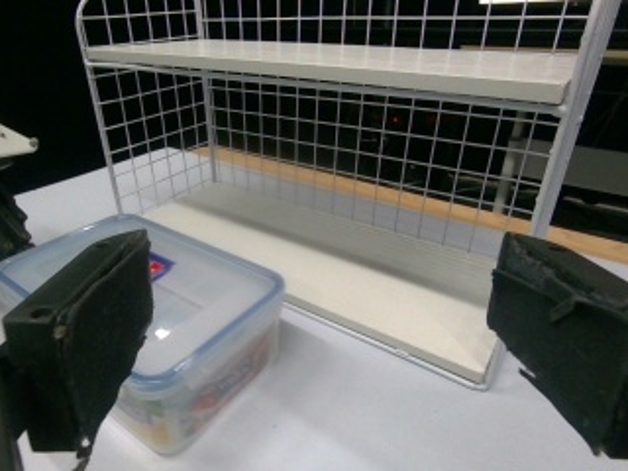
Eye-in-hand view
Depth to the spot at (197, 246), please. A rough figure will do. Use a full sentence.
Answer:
The spot at (197, 246) has a depth from the camera of 32 centimeters.
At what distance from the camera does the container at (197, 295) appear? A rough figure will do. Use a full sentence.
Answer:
Relative to the camera, the container at (197, 295) sits at a depth of 27 centimeters.
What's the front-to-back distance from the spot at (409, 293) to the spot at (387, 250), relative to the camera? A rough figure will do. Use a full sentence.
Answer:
How much farther the spot at (387, 250) is than the spot at (409, 293) from the camera: 6 centimeters.
